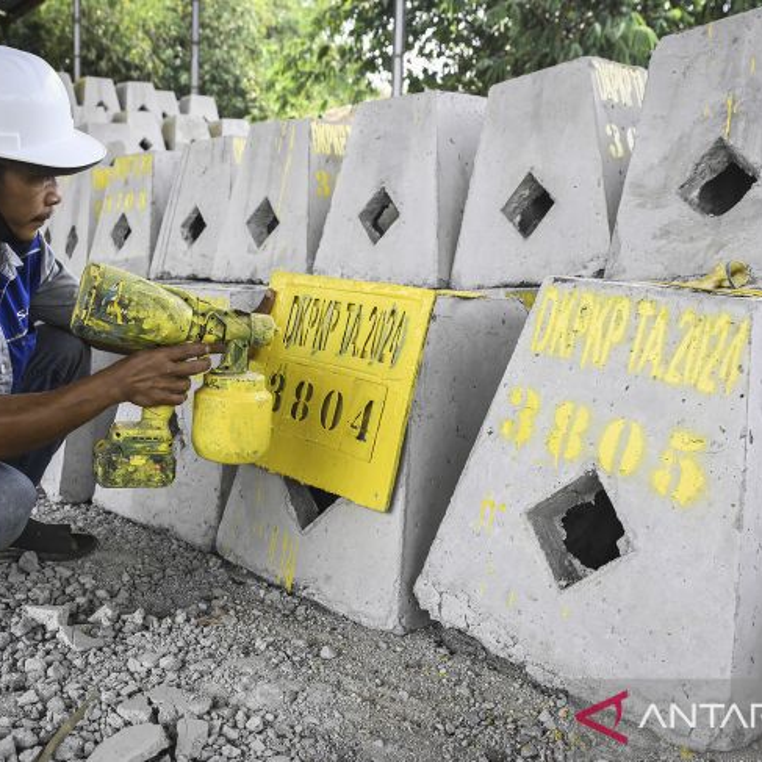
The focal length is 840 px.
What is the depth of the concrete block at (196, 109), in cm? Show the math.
Opposite edges: (179, 103), (218, 110)
Actual span ≈ 38.7 cm
Apparent span = √((218 - 179)² + (110 - 103)²) = 40 px
Distance from the camera = focal length · actual span / apparent span = 840 · 38.7 / 40 = 812.7 cm
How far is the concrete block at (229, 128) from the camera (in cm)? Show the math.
Opposite edges: (208, 127), (249, 127)
Actual span ≈ 34.8 cm
Apparent span = 249 - 208 = 41 px
Distance from the camera = focal length · actual span / apparent span = 840 · 34.8 / 41 = 713.0 cm
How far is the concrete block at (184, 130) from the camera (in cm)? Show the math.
Opposite edges: (163, 136), (208, 125)
Actual span ≈ 38.3 cm
Apparent span = √((208 - 163)² + (136 - 125)²) = 46 px
Distance from the camera = focal length · actual span / apparent span = 840 · 38.3 / 46 = 699.4 cm
